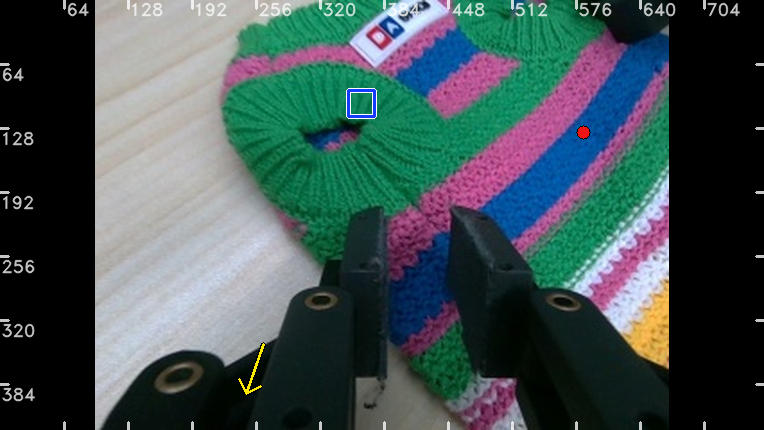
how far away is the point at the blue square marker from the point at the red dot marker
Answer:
About 2.8 inches
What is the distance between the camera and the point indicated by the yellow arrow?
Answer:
About 2.5 inches
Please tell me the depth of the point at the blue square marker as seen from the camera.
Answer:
About 4.7 inches
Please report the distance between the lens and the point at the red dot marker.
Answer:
About 4.8 inches
